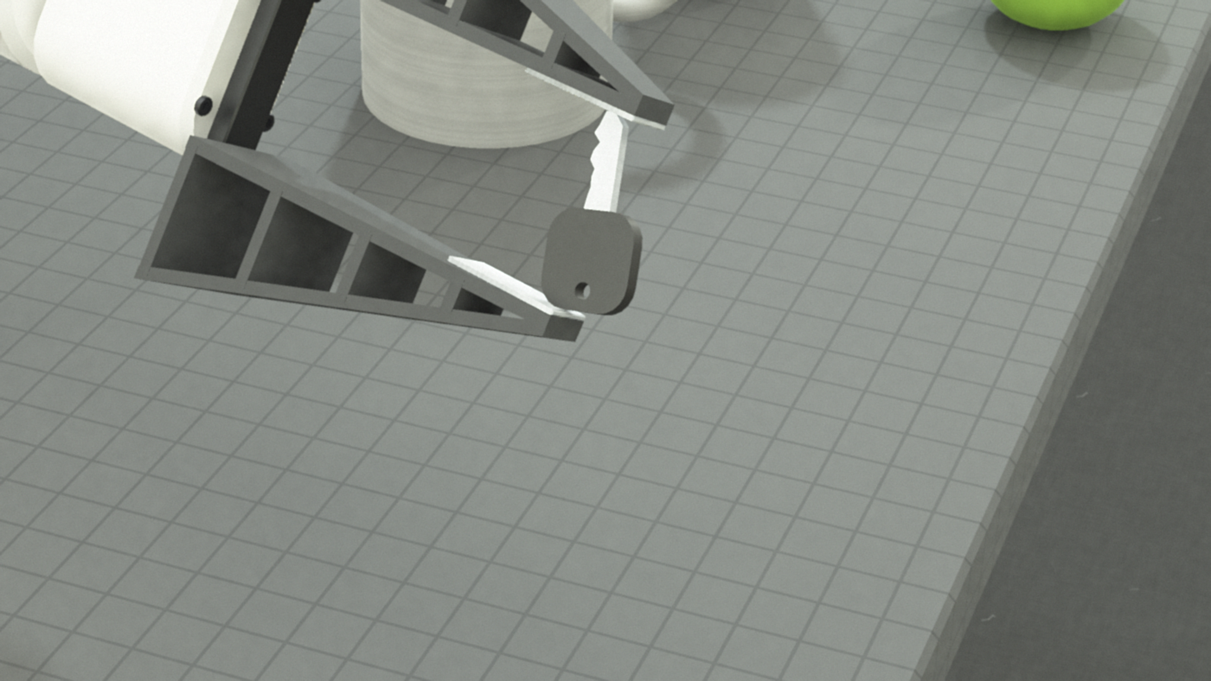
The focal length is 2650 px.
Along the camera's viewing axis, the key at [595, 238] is 57.7 centimetres out.
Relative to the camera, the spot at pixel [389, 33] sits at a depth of 86.7 centimetres.
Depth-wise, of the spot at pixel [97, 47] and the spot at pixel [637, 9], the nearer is the spot at pixel [97, 47].
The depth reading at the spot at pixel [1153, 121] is 90.5 centimetres.
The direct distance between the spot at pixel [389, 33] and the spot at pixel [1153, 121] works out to 26.2 centimetres.
